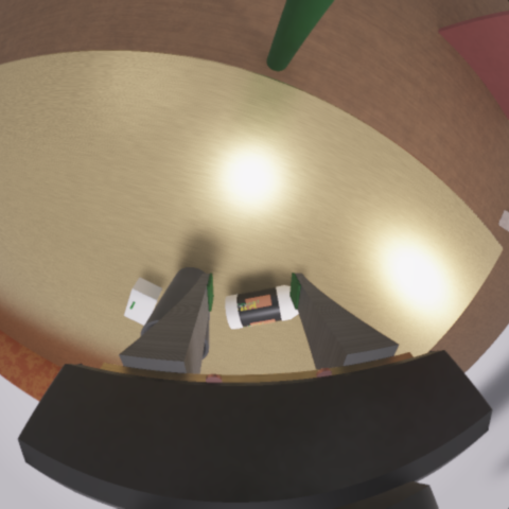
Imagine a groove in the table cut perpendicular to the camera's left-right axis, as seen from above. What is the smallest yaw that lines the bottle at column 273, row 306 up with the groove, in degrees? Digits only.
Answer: 82
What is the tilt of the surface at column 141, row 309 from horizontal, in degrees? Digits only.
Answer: 0
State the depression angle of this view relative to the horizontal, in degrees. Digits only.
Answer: 61
